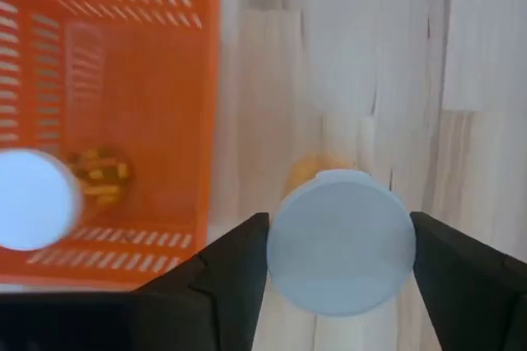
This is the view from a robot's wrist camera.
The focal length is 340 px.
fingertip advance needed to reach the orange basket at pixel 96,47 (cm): 11.5
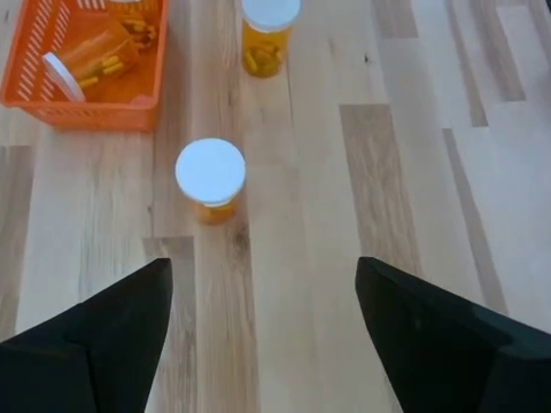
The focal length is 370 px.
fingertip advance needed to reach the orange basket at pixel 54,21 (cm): 25.7
